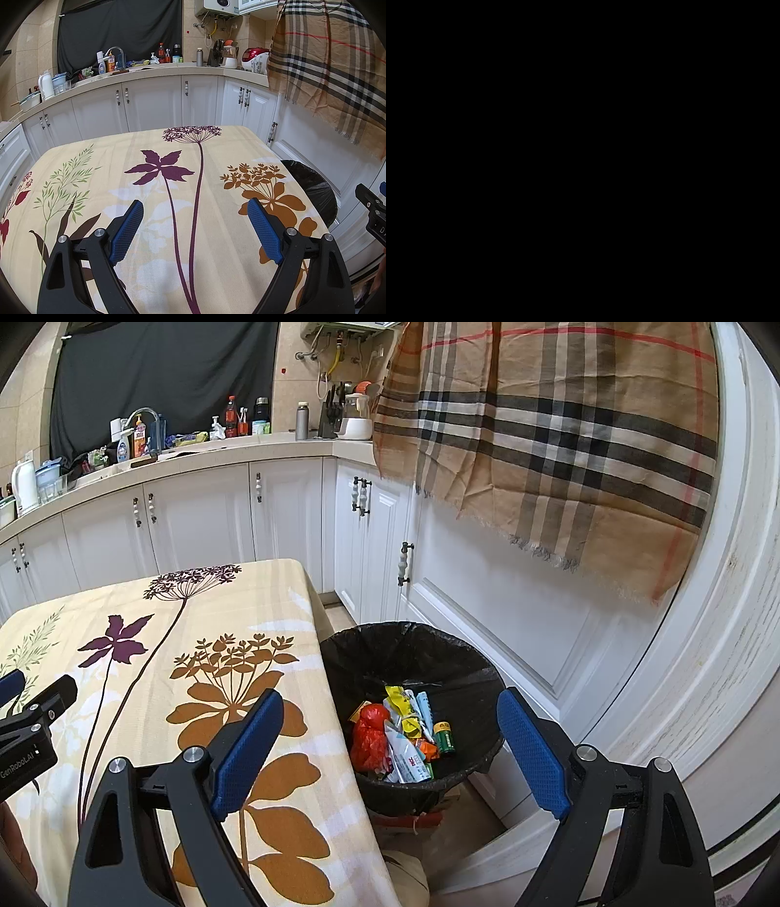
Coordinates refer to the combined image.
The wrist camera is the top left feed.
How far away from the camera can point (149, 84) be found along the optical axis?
0.933 meters

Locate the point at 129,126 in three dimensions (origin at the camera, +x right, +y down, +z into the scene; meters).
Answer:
(-0.528, -0.282, 1.082)

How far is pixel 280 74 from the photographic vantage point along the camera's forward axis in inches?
19.53

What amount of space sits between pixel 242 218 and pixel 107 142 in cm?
40.3

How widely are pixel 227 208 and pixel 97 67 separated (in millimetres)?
1808

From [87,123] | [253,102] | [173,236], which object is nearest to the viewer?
[173,236]

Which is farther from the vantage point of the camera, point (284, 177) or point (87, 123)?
point (87, 123)

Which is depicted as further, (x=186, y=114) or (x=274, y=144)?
(x=186, y=114)

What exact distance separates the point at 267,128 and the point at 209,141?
543mm

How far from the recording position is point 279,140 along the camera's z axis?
2.240 feet

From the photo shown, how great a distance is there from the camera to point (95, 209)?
0.667 ft

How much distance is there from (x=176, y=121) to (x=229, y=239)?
1120 millimetres

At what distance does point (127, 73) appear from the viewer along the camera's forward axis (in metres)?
0.813

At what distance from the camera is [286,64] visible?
44.5 cm

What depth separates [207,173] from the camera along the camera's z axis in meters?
0.284

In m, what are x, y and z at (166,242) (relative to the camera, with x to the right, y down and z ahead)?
(-0.038, 0.107, 0.175)

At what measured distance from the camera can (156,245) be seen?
170mm
